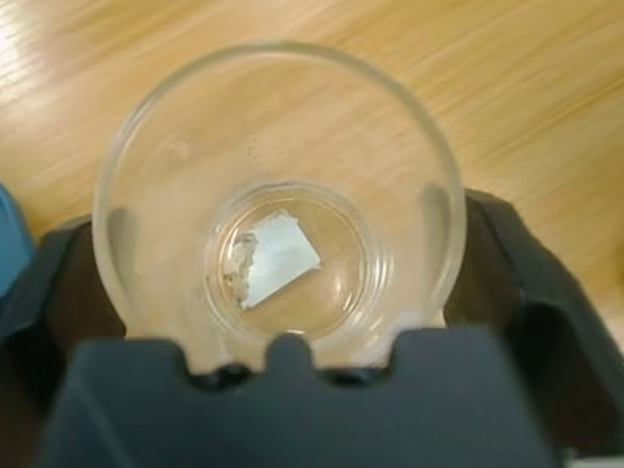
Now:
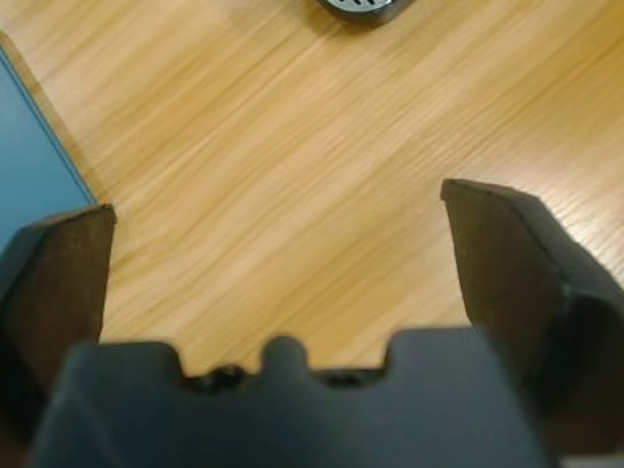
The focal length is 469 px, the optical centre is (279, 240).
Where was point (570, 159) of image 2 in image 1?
out of view
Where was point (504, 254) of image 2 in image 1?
on the gripper
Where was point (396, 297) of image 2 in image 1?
out of view
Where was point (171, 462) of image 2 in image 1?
on the gripper
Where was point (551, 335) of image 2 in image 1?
on the gripper
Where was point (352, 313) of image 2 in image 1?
out of view
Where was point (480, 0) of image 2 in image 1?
out of view
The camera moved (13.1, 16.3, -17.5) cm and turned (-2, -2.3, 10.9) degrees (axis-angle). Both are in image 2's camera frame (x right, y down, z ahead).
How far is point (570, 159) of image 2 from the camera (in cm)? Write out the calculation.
Same point in image 1: out of view, so can't triangulate
Depth ≈ 28.9 cm
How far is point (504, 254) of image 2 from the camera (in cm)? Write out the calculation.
Same point in image 1: it moves with the camera, so can't triangulate
Depth ≈ 9.6 cm
